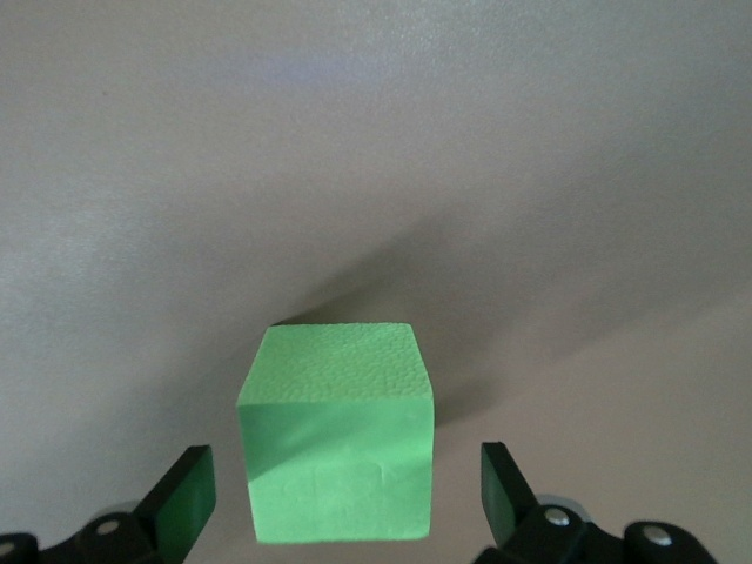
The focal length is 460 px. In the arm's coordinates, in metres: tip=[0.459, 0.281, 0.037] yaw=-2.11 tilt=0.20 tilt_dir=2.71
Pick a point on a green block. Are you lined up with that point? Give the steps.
Green block: at (337, 432)
Where the gripper would land: (349, 449)
Offset right in the image ≈ -0.001 m
Offset up in the image ≈ 0.024 m
Image right, in the arm's axes = (cos(yaw), sin(yaw)) = (cos(-2.11), sin(-2.11)) = (-0.513, -0.858)
Image up, in the arm's axes = (-sin(yaw), cos(yaw)) = (0.858, -0.513)
Move = offset right × image right + offset up × image up = -0.001 × (-0.513, -0.858) + 0.024 × (0.858, -0.513) = (0.021, -0.011) m
Goal = tip + move = (0.459, 0.281) + (0.021, -0.011) = (0.480, 0.270) m
Length of the move = √(0.021² + (-0.011)²) = 0.024 m
Lined up (within 0.02 m)? 0.024 ≥ 0.02, so no
